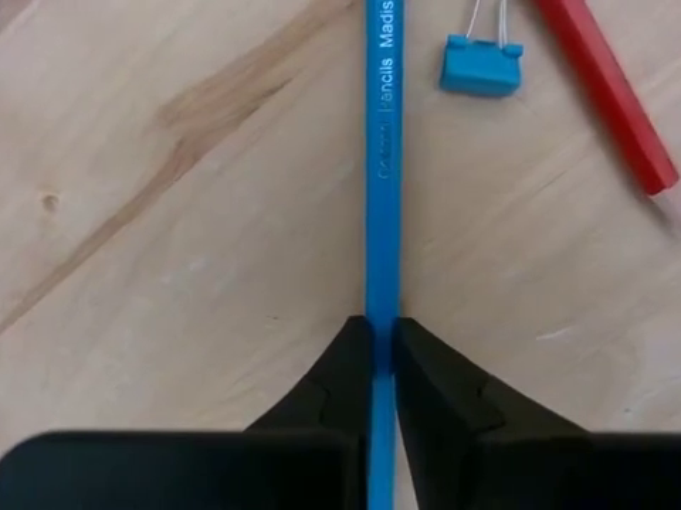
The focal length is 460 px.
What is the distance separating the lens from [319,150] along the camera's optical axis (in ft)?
0.33

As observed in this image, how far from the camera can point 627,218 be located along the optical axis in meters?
0.10

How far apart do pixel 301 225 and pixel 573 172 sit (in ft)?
0.20

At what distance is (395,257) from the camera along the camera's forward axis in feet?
0.33

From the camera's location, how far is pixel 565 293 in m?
0.11

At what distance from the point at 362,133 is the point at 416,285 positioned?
0.121ft

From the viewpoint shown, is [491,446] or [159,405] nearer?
[491,446]

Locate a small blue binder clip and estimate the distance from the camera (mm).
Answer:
[478, 64], 94 mm

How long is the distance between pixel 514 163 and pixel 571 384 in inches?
2.23

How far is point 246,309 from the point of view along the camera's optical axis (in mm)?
110

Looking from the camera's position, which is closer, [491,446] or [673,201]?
[491,446]

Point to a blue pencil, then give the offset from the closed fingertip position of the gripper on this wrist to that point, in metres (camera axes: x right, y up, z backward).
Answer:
(383, 128), offset (0.000, 0.045, 0.013)

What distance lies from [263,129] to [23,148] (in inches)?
2.14

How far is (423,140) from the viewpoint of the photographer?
101 millimetres

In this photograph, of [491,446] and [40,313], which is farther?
[40,313]

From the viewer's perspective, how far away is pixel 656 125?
0.10 meters

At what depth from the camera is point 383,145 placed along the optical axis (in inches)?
3.80

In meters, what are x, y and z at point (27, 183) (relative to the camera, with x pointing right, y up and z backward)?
(-0.071, 0.016, -0.103)

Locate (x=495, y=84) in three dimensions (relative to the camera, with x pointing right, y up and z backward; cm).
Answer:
(3.2, 3.5, -9.4)
